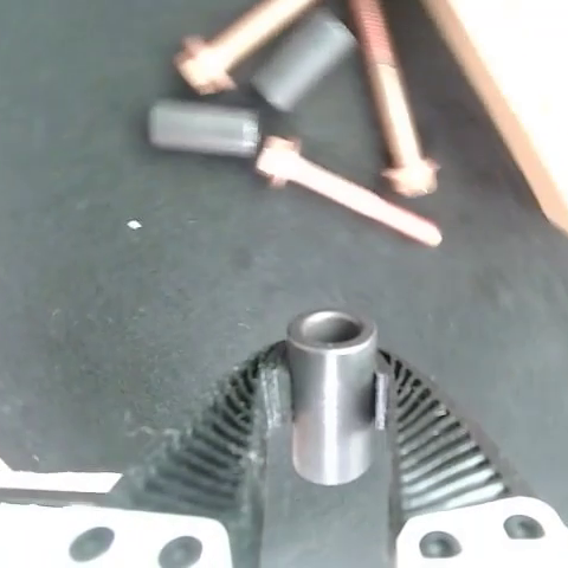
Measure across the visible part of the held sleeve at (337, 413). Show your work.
Physical size: about 4.0 cm
Edges: (331, 309), (342, 483)
Size in pixels = sqrt((342 - 331)^2 + (483 - 309)^2) = 174 px
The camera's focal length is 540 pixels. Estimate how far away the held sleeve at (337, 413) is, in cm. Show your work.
Distance from the camera = focal length * physical size / size in pixels = 540 * 4.0 / 174 = 12.4 cm
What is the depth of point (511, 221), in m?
0.233
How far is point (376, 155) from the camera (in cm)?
21.8
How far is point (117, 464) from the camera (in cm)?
25.6
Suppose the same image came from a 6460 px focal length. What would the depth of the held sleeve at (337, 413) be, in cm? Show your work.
Distance from the camera = focal length * physical size / size in pixels = 6460 * 4.0 / 174 = 148.5 cm
